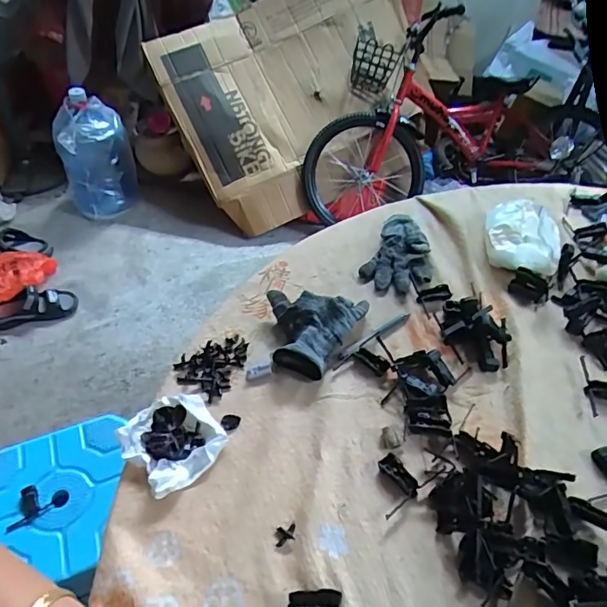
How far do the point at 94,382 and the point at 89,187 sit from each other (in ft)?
3.550

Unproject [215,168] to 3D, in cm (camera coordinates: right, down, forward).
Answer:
(-40.2, -61.6, 231.2)

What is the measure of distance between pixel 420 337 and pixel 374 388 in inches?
4.14

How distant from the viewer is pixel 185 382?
630 millimetres

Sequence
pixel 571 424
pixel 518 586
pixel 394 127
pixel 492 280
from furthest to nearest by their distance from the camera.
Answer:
pixel 394 127 → pixel 492 280 → pixel 571 424 → pixel 518 586

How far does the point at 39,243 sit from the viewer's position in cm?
213.2

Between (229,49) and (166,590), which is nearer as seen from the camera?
(166,590)

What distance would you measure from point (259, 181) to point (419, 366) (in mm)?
1663

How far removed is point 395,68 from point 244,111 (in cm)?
66.3

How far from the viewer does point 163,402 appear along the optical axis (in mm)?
591

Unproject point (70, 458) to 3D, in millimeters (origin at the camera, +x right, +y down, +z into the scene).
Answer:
(-398, 265, 865)

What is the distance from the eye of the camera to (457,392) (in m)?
0.611

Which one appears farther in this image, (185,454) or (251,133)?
(251,133)

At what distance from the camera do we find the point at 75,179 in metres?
2.316

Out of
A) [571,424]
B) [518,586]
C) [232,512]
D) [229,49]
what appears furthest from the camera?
[229,49]

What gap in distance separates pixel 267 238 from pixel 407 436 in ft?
5.565

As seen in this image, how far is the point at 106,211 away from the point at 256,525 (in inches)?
85.90

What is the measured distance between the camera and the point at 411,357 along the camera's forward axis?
0.628m

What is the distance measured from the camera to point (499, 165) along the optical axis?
7.268 ft

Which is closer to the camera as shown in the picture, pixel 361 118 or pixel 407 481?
pixel 407 481

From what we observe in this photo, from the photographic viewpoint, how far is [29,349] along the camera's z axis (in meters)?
1.768

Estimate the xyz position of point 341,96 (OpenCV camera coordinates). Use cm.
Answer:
(16.8, -92.3, 226.0)

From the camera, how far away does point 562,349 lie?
656mm
